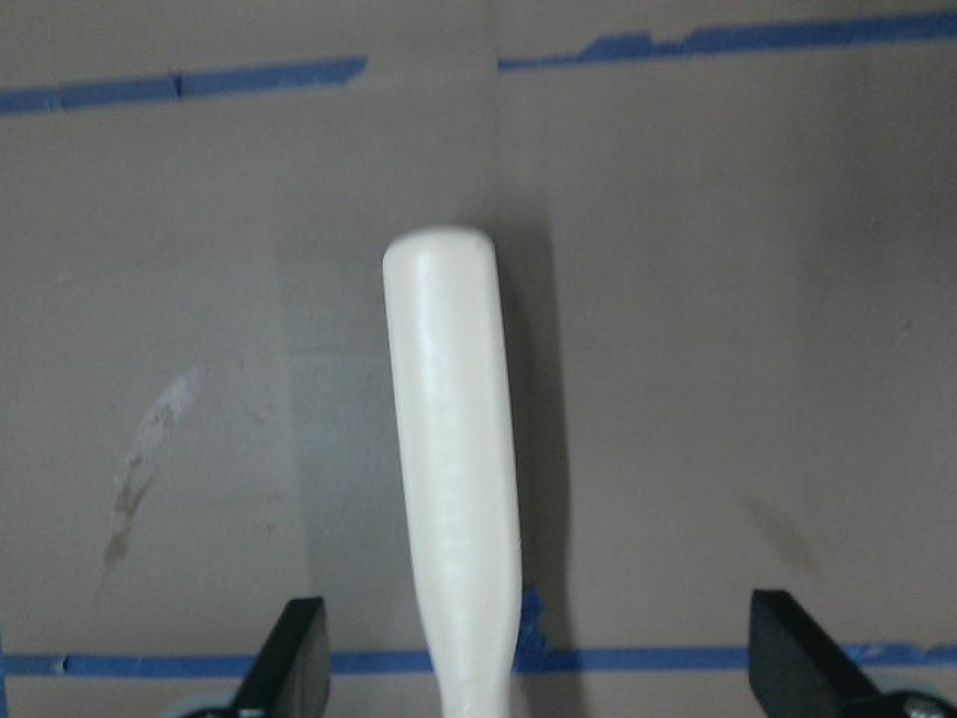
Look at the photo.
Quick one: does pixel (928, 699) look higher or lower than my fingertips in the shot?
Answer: In the shot, pixel (928, 699) appears lower than the fingertips.
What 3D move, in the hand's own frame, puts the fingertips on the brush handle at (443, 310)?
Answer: It's 1.0 inches left, 2.6 inches up and 3.4 inches forward.
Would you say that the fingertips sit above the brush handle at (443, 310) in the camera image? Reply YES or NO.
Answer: NO.
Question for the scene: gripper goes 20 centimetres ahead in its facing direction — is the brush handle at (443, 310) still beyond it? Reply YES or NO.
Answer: NO
